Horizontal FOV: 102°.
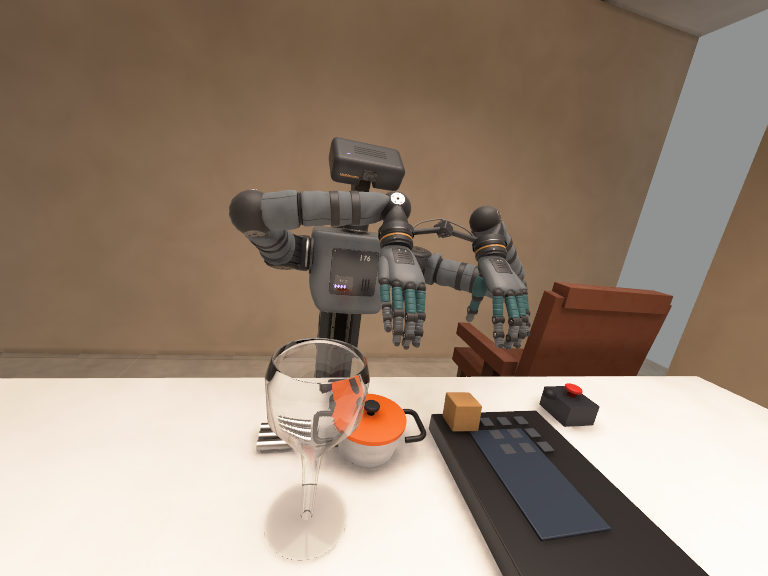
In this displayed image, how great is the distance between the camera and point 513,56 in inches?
81.64

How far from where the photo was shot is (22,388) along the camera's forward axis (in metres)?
0.567

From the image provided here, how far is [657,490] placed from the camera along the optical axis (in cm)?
53.3

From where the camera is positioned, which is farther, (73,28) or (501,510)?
(73,28)

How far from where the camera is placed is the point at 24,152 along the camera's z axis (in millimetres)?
1660

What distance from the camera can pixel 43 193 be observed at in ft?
5.664

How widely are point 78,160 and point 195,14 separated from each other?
102.5 cm

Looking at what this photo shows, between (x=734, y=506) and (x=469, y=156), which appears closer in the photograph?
(x=734, y=506)

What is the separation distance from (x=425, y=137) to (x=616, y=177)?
165.9 cm

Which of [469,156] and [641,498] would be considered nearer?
[641,498]

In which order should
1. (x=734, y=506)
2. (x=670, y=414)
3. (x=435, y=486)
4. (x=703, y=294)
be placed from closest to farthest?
(x=435, y=486), (x=734, y=506), (x=670, y=414), (x=703, y=294)

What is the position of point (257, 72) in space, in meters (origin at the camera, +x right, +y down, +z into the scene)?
(-0.731, -1.246, 1.789)

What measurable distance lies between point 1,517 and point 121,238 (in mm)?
1971

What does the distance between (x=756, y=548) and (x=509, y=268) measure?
534mm

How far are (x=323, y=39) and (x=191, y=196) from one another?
3.999 feet

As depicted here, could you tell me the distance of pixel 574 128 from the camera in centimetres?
231.0

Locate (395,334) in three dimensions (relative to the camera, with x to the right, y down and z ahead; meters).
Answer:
(0.017, 0.070, 0.466)

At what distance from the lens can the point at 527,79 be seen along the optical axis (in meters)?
2.135

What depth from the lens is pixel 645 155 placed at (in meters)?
2.508

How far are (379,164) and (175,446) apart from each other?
2.225 feet

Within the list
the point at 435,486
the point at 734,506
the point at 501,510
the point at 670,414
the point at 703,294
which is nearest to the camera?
the point at 501,510

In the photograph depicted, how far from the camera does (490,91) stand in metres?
2.103

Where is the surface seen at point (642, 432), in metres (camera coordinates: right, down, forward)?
(0.576, 0.322, 0.690)
